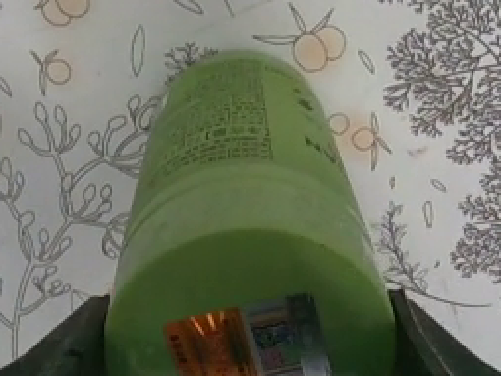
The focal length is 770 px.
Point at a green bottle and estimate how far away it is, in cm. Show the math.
Location: (250, 337)
Edges: (112, 300), (364, 224)
Span in pixels = √((364 - 112)² + (300 - 224)²) = 263 px
True span ≈ 4.6 cm
Distance = focal length × true span / span in pixels = 770 × 4.6 / 263 = 13.5 cm
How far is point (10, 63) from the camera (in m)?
0.211
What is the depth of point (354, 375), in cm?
13.2
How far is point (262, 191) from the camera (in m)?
0.131
